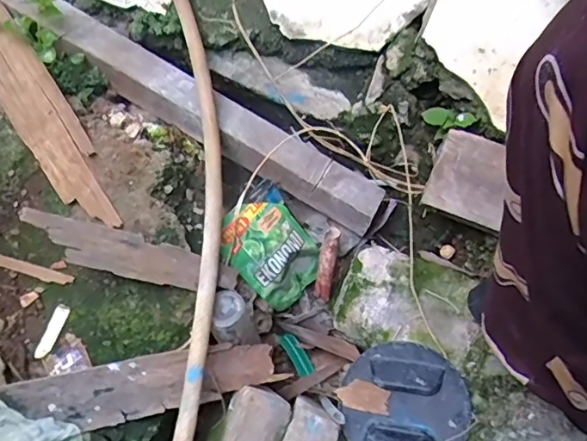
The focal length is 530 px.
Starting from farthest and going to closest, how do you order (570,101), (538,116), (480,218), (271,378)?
(271,378) → (480,218) → (538,116) → (570,101)

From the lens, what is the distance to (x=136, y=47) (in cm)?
67.0

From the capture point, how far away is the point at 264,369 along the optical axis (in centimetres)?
61.2

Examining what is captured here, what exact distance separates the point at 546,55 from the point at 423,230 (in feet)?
1.340

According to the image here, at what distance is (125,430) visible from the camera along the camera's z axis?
56.0 cm

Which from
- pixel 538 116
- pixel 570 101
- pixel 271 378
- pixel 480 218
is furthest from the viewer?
pixel 271 378

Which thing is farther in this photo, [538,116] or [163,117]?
[163,117]

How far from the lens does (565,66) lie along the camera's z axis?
0.712 feet

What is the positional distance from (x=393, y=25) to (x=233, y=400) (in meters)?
0.473

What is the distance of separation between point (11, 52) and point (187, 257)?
313 mm

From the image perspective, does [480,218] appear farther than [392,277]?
No

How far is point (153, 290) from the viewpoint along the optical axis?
0.579 metres

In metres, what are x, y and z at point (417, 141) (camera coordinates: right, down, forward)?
(0.148, -0.094, 0.627)

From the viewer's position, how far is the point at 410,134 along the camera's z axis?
629mm

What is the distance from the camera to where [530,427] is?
539mm

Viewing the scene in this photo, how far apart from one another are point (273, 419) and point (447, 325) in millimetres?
222

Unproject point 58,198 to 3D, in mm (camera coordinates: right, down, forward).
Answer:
(-259, -24, 581)

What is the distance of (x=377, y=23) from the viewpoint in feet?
2.020

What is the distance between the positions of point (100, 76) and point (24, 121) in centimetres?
10.7

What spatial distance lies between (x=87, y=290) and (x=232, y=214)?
18.0cm

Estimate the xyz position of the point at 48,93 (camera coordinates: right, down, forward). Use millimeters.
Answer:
(-278, -144, 596)

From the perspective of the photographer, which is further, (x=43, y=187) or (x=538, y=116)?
(x=43, y=187)

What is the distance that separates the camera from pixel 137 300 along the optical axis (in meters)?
0.578
